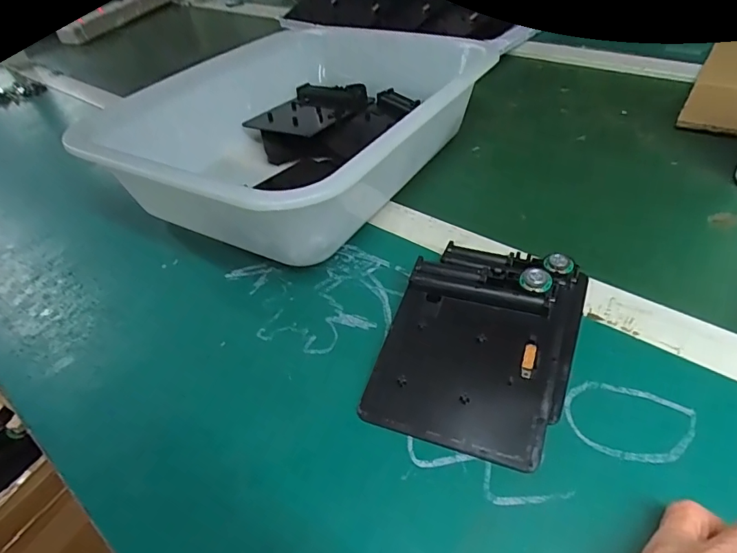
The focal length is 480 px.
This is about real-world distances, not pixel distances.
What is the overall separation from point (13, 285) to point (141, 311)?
0.482 ft

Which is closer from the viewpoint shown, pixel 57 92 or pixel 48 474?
pixel 48 474

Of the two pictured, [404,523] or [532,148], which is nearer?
[404,523]

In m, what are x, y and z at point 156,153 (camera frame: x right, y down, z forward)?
(-0.205, -0.118, 0.460)

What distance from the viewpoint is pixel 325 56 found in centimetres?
62.2

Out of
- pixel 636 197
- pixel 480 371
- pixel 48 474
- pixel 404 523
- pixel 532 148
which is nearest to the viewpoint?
pixel 404 523

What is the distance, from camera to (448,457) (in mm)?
275

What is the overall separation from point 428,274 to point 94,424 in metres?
0.26

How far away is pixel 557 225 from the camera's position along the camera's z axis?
0.42 meters

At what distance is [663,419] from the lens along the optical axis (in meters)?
0.28

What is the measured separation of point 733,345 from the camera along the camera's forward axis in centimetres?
30.7

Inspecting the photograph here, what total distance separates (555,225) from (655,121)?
0.770ft

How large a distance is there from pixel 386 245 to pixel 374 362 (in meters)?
0.13

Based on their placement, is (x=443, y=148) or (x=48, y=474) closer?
(x=48, y=474)

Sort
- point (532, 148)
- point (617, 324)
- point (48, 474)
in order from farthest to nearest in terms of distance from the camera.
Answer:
point (532, 148) > point (48, 474) > point (617, 324)

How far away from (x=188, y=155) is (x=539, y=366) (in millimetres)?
397

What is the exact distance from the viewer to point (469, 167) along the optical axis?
50.3 centimetres

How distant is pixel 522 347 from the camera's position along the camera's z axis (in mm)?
301

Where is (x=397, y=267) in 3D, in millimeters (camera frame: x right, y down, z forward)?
(24, -7, 397)

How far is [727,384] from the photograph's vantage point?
286 mm

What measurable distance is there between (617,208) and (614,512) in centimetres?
29.1

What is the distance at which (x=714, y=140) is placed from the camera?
0.49m

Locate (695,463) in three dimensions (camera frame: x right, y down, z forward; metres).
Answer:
(0.176, 0.100, 0.257)
